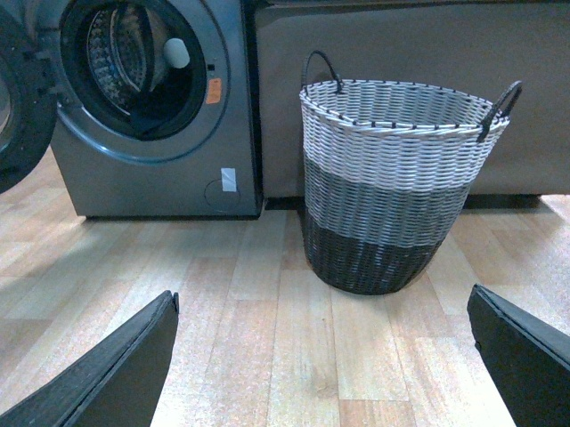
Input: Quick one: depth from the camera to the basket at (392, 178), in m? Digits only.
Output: 0.677
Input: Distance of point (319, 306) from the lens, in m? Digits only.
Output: 0.843
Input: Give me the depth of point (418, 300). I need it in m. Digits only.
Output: 0.857
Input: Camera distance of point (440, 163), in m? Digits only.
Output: 0.652
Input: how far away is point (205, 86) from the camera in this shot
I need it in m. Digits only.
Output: 0.863
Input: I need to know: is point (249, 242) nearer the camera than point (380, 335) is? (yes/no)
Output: no
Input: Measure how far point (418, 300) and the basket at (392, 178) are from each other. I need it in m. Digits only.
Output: 0.349
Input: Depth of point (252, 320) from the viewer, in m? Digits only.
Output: 0.806
